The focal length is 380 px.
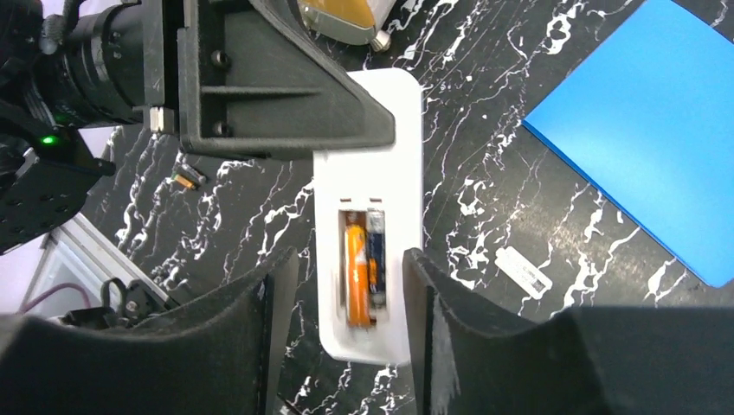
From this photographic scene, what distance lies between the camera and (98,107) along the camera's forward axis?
189 mm

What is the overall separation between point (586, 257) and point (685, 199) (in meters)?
0.096

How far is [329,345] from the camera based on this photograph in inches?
6.89

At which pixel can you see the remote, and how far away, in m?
[369,175], 0.160 m

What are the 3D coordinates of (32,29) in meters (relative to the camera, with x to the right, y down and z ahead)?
(-0.145, -0.079, 0.162)

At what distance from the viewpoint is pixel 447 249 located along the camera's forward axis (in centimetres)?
41.2

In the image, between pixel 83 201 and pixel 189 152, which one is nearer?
pixel 189 152

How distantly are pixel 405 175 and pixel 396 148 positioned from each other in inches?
0.48

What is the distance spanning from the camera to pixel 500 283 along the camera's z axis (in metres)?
0.390

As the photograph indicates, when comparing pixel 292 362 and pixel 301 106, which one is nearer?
pixel 301 106

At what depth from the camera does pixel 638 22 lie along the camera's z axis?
34.8 centimetres

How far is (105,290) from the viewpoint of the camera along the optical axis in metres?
0.568

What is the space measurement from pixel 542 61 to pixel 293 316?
1.343 ft

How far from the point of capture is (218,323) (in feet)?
0.242

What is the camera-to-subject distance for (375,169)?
159 millimetres

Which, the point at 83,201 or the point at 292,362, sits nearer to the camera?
the point at 83,201

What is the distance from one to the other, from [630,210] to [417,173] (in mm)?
292

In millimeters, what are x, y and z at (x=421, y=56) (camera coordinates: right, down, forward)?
(63, -183, 442)
